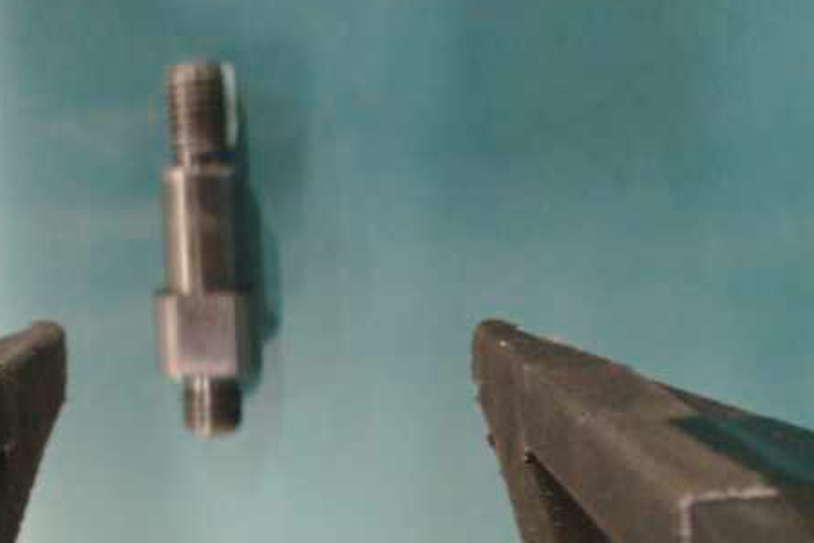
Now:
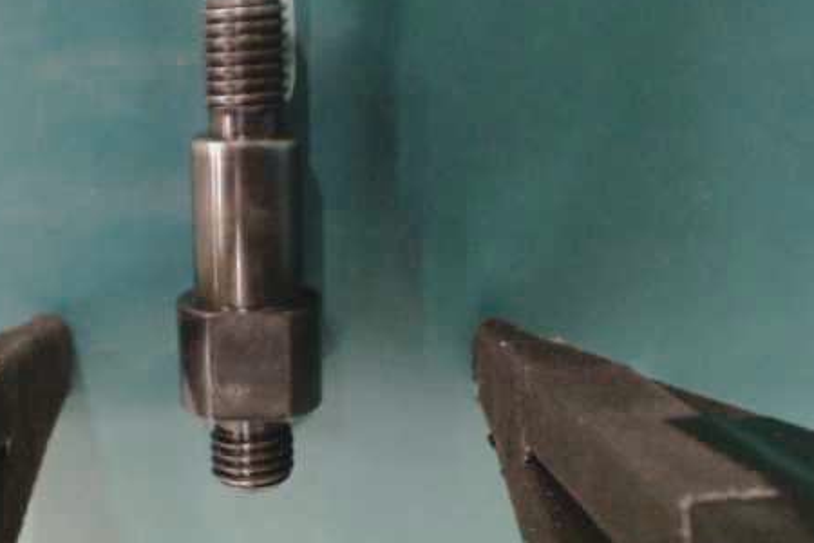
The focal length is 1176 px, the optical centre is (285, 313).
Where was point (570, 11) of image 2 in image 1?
[436, 75]
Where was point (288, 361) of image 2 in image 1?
[234, 331]
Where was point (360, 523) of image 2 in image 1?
[300, 472]
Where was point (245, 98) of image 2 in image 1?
[197, 141]
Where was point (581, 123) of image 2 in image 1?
[450, 157]
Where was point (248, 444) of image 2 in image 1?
[208, 400]
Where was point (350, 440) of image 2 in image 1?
[288, 405]
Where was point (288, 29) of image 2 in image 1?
[228, 92]
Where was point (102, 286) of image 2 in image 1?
[97, 287]
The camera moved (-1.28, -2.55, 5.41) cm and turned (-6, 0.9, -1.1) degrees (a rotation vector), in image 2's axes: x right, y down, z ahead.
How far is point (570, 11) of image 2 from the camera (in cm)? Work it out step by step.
Match in image 1: (436, 75)
Lens distortion: small
Corrected for the turn = (436, 75) rotated by (6, -0.9, 1.1) degrees = (427, -53)
Parallax in x = 427 - 570 = -143 px
Pixels from centre = 427 - 285 = 142 px
Depth = (focal length * move right - pixels from centre * move ahead) / parallax = (1176 * (-1.28) - 142 * 5.41) / (-143) = (-1505.28 - 768.22) / (-143) = -2273.5 / (-143) = 15.9 cm
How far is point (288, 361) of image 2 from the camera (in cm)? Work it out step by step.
Match in image 1: (234, 331)
Lens distortion: small
Corrected for the turn = (234, 331) rotated by (6, -0.9, 1.1) degrees = (216, 206)
Parallax in y = 206 - 361 = -155 px
Pixels from centre = 206 - 313 = -107 px
Depth = (focal length * move down - pixels from centre * move ahead) / parallax = (1176 * (-2.55) - (-107) * 5.41) / (-155) = (-2998.8 - (-578.87)) / (-155) = -2419.93 / (-155) = 15.6 cm
